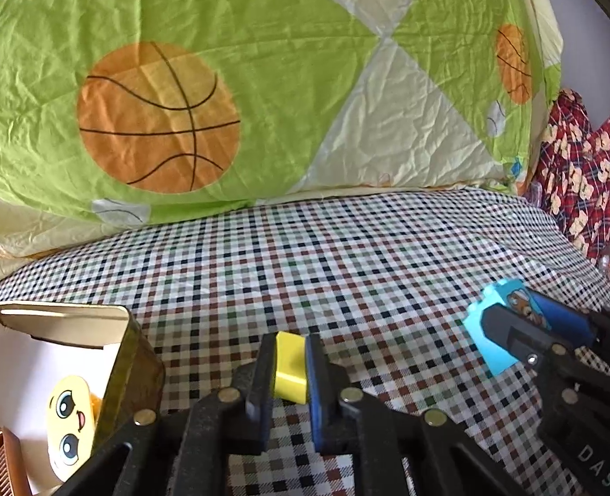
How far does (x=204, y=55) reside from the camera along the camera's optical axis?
184 millimetres

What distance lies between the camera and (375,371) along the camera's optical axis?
15.2 centimetres

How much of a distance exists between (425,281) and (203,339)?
186 millimetres

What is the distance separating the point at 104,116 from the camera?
17.4cm

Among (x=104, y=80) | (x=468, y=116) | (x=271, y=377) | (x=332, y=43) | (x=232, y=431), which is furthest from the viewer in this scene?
(x=468, y=116)

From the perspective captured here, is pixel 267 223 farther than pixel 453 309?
Yes

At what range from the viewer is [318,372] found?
88 millimetres

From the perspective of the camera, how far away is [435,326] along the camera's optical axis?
17.9cm

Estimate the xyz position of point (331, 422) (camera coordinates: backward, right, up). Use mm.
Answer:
(-68, 8, -51)

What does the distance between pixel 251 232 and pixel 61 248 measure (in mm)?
253

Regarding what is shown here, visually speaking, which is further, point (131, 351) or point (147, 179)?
point (147, 179)

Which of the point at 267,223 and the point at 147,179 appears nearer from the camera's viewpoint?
the point at 147,179

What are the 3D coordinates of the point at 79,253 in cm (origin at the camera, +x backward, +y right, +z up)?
(-24.5, -26.9, 0.1)

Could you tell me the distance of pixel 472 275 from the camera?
0.753ft

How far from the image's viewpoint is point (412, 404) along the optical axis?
0.132 meters

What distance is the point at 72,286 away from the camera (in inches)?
7.99

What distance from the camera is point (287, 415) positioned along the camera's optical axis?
0.129m

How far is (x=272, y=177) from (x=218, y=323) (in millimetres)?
164

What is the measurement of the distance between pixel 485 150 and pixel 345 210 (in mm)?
286

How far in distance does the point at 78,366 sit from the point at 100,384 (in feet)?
0.097

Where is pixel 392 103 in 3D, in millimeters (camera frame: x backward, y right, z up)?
(-275, 103, 170)

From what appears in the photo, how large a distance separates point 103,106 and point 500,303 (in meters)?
0.318

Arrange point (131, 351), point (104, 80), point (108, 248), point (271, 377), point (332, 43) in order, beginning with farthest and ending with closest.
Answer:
point (108, 248), point (332, 43), point (104, 80), point (131, 351), point (271, 377)
